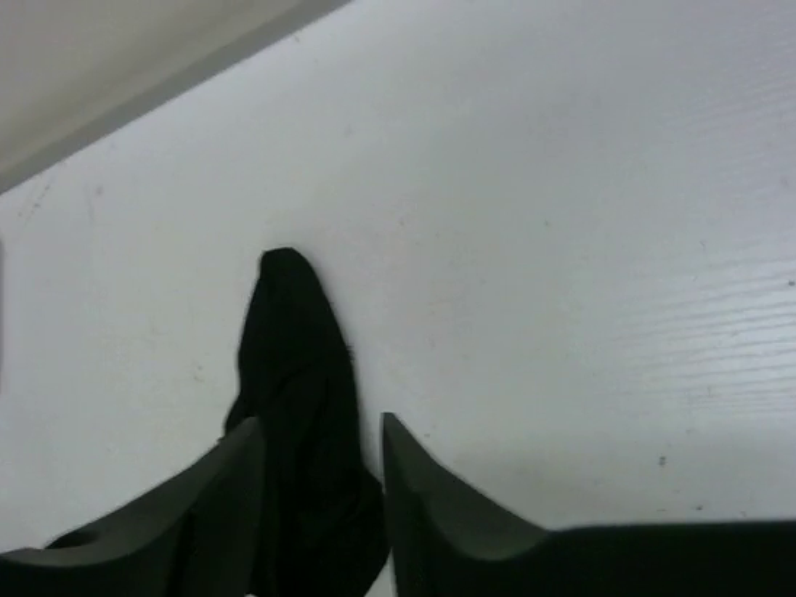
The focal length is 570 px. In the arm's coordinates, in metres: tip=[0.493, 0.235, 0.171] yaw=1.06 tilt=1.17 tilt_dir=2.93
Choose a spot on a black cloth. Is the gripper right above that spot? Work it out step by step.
Black cloth: pixel (323, 552)
Where the gripper would land: (507, 444)
Offset right in the image ≈ -0.100 m
Offset up in the image ≈ -0.053 m
Image right, in the arm's axes = (cos(yaw), sin(yaw)) = (cos(1.06), sin(1.06)) = (0.489, 0.872)
Image up, in the arm's axes = (-sin(yaw), cos(yaw)) = (-0.872, 0.489)
Move = offset right · image right + offset up · image up = -0.100 · (0.489, 0.872) + (-0.053) · (-0.872, 0.489) = (-0.003, -0.113) m
New position = tip + move = (0.493, 0.235) + (-0.003, -0.113) = (0.490, 0.122) m
Distance to move = √((-0.003)² + (-0.113)²) = 0.113 m
Lined up (within 0.02 m)? 0.113 ≥ 0.02, so no
